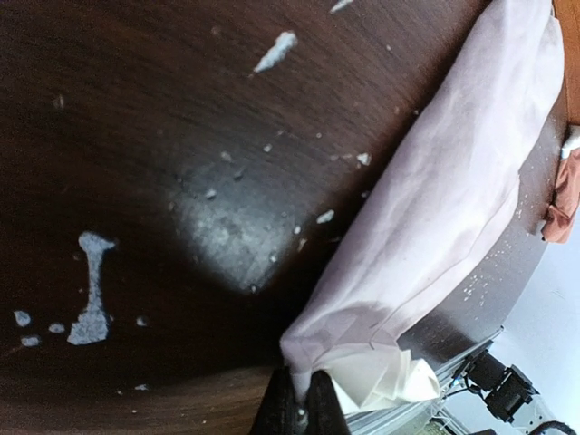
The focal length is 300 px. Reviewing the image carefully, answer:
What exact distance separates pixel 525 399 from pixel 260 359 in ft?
1.743

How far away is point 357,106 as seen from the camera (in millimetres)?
75

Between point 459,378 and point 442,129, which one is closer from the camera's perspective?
point 442,129

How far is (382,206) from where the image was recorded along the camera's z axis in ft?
0.287

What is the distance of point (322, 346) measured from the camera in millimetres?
90

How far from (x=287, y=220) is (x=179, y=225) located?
2.8cm

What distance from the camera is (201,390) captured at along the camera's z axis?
91mm

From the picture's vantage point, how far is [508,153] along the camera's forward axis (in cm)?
12.1

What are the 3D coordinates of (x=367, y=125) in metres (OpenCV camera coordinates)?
(0.019, -0.028, 0.079)

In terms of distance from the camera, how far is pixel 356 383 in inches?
3.55

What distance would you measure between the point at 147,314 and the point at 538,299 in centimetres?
83.4

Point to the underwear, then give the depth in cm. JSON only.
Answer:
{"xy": [452, 181], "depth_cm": 9.9}

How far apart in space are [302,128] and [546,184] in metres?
0.338

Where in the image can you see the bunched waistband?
(381, 379)

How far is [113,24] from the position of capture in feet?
0.123

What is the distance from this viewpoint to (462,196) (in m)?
0.108

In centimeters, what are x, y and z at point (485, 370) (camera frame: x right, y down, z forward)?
(34.3, 26.4, 44.7)

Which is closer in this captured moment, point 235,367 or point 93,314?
point 93,314

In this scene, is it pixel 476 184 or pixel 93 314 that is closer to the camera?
pixel 93 314
